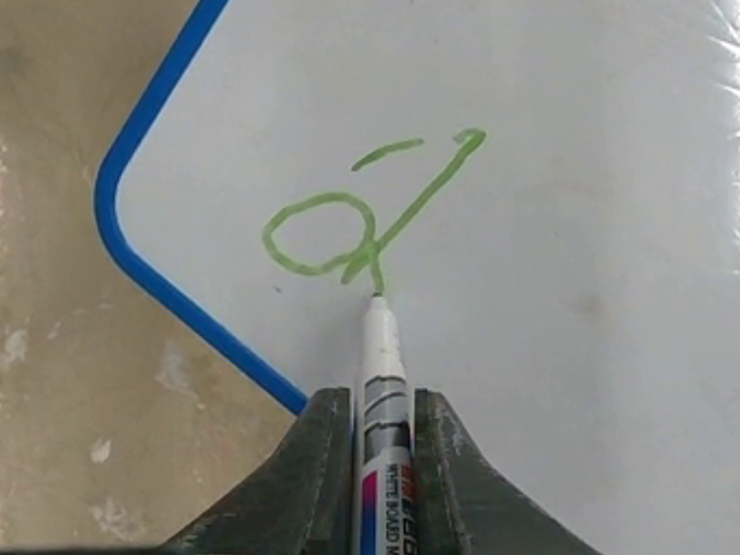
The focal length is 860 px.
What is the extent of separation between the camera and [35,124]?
40.2 cm

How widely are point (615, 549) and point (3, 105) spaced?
34.3cm

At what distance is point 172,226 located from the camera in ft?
0.672

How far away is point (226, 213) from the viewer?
200 millimetres

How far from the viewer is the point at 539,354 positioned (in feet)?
0.592

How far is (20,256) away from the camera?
38.8cm

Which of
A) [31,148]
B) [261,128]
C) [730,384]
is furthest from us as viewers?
[31,148]

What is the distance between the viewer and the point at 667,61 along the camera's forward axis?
0.168m

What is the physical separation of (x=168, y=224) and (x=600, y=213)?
3.94 inches

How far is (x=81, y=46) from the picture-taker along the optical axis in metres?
0.414

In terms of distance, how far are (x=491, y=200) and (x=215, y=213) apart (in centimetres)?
6.5

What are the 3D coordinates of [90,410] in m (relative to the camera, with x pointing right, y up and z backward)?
(-0.124, -0.059, -0.380)

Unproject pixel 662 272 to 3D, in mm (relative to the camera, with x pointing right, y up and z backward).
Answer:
(59, 1, -171)

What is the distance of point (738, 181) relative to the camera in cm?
16.6

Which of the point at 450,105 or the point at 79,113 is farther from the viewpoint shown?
the point at 79,113

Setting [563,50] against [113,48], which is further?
[113,48]

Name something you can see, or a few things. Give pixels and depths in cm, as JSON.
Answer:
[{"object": "whiteboard", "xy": [658, 423], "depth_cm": 17.4}, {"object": "marker", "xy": [391, 519], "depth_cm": 11.4}]
